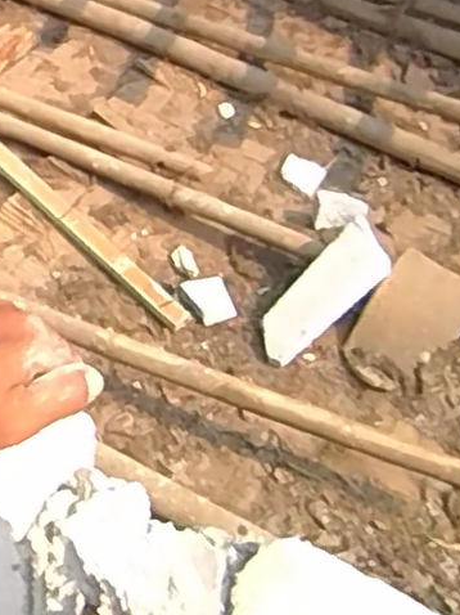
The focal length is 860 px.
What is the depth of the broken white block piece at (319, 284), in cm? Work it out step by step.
Edge pixels: (263, 347), (378, 241)
True size ≈ 25.1 cm
Size in pixels = √((378 - 263)² + (347 - 241)²) = 156 px
Depth = focal length × true size / size in pixels = 860 × 25.1 / 156 = 138.4 cm
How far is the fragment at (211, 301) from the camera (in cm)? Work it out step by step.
Edge pixels: (197, 278), (218, 323)
True size ≈ 8.4 cm
Size in pixels = √((218 - 197)² + (323 - 278)²) = 50 px
Depth = focal length × true size / size in pixels = 860 × 8.4 / 50 = 144.5 cm
